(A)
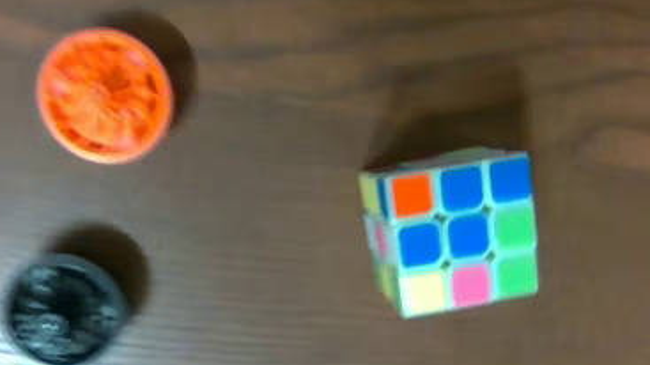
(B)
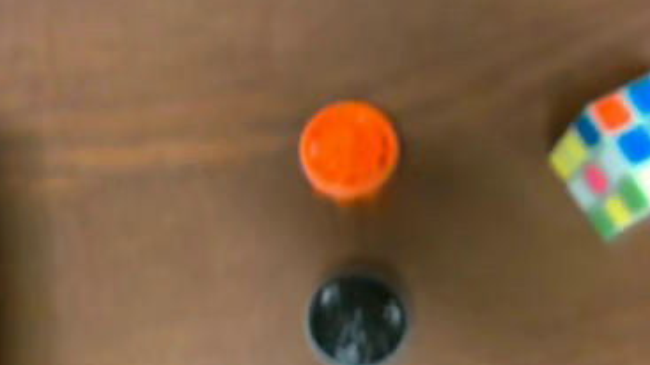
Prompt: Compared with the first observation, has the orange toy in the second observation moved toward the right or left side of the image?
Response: right

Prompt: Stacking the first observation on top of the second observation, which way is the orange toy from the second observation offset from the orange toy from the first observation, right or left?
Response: right

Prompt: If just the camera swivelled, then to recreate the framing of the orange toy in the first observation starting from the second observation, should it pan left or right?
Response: right

